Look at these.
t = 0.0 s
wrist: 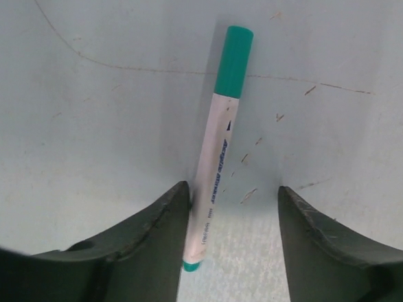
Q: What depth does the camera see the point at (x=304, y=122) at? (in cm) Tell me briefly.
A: Looks like 13.9 centimeters.
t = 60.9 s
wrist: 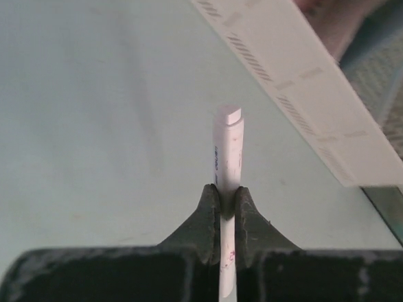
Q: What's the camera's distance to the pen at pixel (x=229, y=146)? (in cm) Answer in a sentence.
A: Its depth is about 12.0 centimeters.
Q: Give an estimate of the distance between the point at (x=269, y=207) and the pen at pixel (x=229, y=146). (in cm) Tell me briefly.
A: Somewhere around 19.9 centimeters.
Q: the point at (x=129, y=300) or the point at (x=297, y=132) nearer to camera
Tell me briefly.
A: Going with the point at (x=129, y=300).
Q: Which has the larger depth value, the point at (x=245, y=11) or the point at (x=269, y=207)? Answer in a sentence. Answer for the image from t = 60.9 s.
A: I'd go with the point at (x=269, y=207).
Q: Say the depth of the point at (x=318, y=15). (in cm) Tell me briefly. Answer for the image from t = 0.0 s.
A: Around 12.9 centimeters.
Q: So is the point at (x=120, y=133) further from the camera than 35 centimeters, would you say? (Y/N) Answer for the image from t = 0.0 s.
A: N.
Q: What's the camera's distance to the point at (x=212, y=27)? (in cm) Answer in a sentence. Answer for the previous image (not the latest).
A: The camera is 13.8 centimeters from the point at (x=212, y=27).
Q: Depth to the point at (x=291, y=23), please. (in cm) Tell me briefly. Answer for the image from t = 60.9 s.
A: Somewhere near 23.4 centimeters.
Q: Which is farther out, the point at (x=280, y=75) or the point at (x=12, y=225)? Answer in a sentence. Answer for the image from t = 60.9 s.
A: The farther one is the point at (x=280, y=75).
